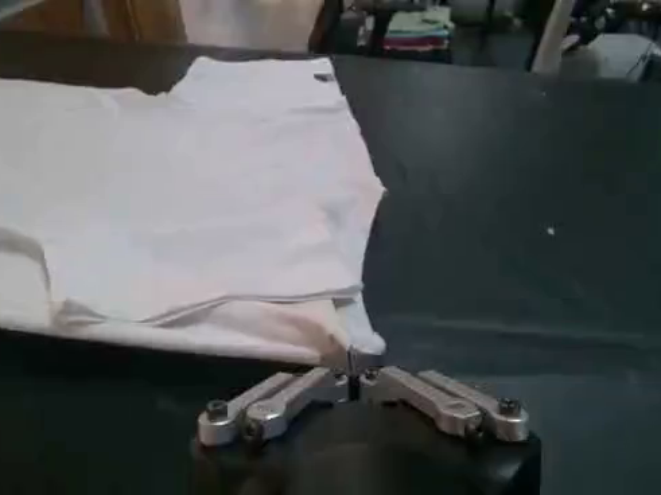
lens-to-point at (385, 42) distance ... 58.1 inches
lens-to-fabric at pixel (164, 202) distance ... 13.4 inches
lens-to-point at (51, 375) distance ... 9.8 inches
lens-to-point at (20, 174) distance ... 13.8 inches
lens-to-point at (268, 184) distance ... 14.5 inches
lens-to-point at (339, 84) distance ... 21.5 inches
the point at (478, 59) camera range ... 113.0 inches
depth of the point at (539, 285) ... 12.1 inches
